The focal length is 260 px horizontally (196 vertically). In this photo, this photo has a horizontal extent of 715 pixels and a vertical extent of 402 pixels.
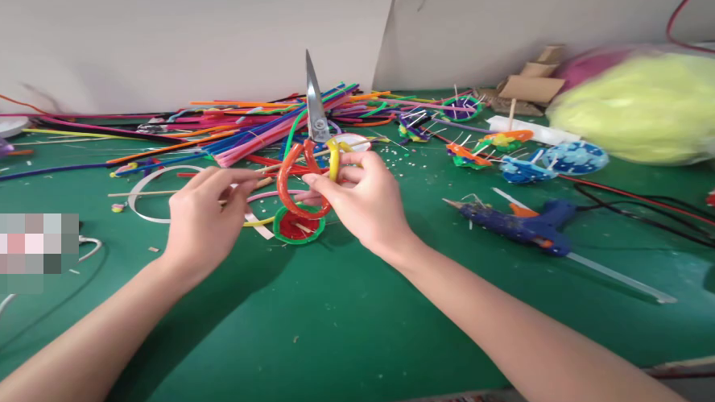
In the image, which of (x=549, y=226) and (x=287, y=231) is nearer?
(x=287, y=231)

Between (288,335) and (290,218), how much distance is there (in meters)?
0.14

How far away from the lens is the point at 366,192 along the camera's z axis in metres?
0.22

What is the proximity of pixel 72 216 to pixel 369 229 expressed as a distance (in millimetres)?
361

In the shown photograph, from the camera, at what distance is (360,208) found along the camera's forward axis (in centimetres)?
21.4

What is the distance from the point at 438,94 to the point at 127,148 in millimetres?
732

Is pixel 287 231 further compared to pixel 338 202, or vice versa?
pixel 287 231

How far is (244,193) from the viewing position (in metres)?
0.23

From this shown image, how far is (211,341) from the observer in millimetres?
207

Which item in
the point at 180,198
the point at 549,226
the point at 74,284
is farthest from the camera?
the point at 549,226

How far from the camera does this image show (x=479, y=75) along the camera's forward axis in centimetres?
59.6

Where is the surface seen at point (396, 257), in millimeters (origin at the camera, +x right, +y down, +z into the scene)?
(28, 56, 212)

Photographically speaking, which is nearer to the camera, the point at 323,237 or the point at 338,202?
the point at 338,202

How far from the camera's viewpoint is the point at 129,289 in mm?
175

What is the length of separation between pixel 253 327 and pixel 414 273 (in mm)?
148

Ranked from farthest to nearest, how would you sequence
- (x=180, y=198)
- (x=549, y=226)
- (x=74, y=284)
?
(x=549, y=226), (x=74, y=284), (x=180, y=198)

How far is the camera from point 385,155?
1.424 feet

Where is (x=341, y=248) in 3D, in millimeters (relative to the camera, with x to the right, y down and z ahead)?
(-19, 68, 293)

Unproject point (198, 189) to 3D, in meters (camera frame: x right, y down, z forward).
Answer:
(-0.127, -0.011, 0.190)

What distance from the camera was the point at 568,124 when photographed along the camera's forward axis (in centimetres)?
49.0

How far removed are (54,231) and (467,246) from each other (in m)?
0.49

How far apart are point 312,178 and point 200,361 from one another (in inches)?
8.51

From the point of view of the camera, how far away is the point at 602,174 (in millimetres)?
534
